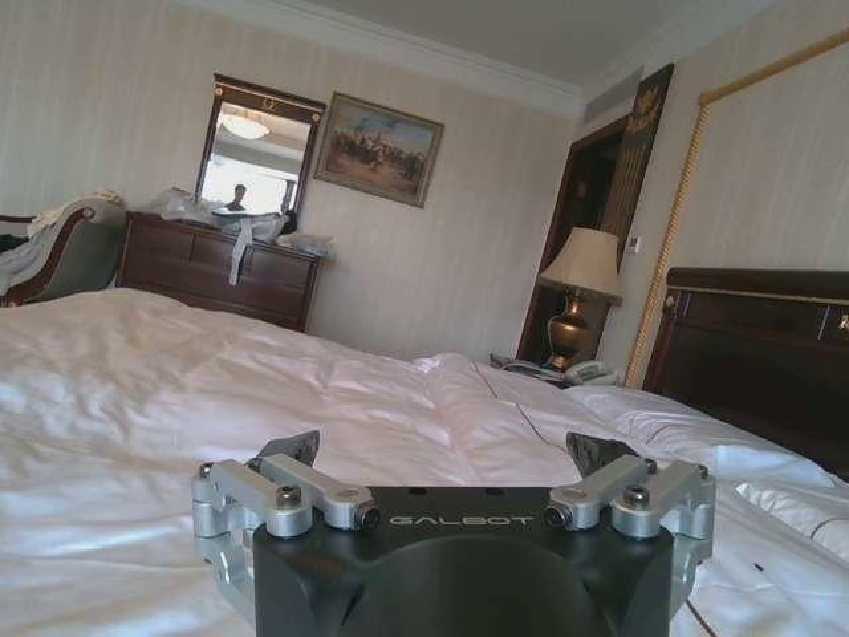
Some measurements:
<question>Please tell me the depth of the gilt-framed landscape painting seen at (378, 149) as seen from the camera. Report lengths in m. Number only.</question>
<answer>3.705</answer>
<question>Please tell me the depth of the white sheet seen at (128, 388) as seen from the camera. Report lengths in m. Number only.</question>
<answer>0.868</answer>
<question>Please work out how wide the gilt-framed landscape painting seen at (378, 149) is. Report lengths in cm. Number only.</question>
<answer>79.6</answer>
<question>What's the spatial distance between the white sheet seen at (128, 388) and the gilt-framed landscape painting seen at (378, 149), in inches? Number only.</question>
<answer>123.9</answer>
